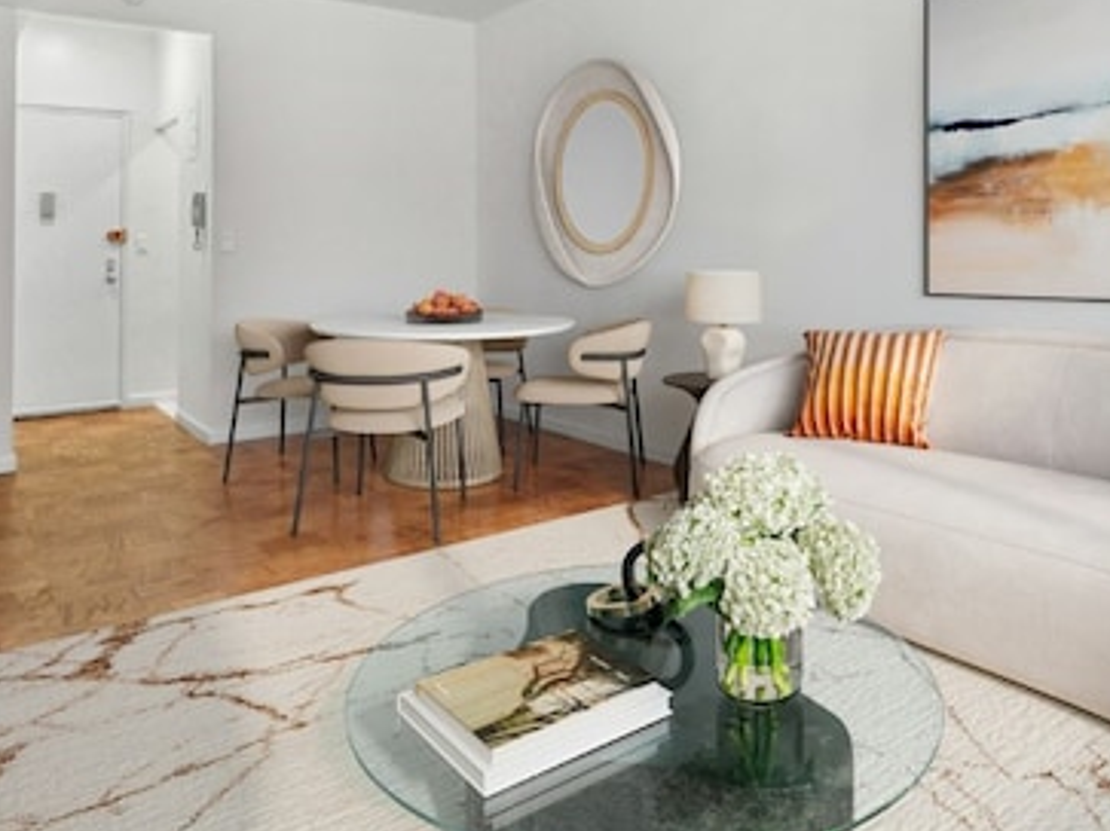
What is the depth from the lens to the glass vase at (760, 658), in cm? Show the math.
Edge pixels: (717, 662), (803, 662)
True size parallel to the image plane ≈ 13.2 cm
Size in the image = 803 − 717 = 86 px
Focal length ≈ 920 px
Depth = focal length × true size / size in the image = 920 × 13.2 / 86 = 141.2 cm
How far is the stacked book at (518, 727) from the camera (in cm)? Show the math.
Edge pixels: (452, 768), (654, 678)
True size parallel to the image plane ≈ 31.8 cm
Size in the image = √((654 − 452)² + (768 − 678)²) = 221 px
Depth = focal length × true size / size in the image = 920 × 31.8 / 221 = 132.4 cm
